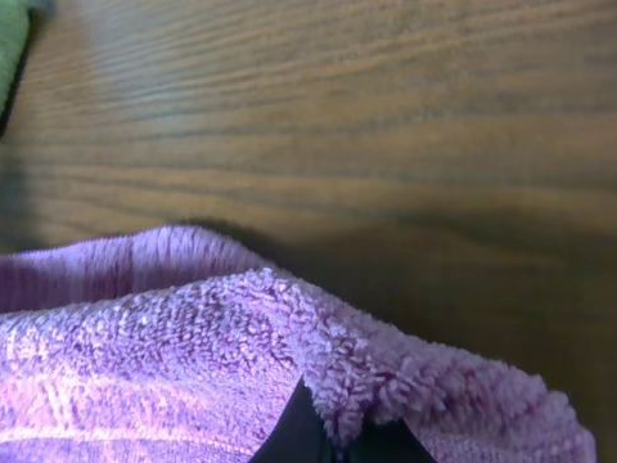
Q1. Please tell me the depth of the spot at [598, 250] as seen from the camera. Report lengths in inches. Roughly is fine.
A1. Roughly 4 inches from the viewpoint.

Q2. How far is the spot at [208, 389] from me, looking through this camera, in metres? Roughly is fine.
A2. 0.14 metres from the camera.

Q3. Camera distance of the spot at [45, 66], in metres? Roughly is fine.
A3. 0.29 metres or so.

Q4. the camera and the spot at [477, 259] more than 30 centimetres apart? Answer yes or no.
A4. No

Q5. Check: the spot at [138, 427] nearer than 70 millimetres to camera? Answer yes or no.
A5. No

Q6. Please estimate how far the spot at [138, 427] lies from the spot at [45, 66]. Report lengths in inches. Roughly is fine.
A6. Roughly 10 inches in a straight line.

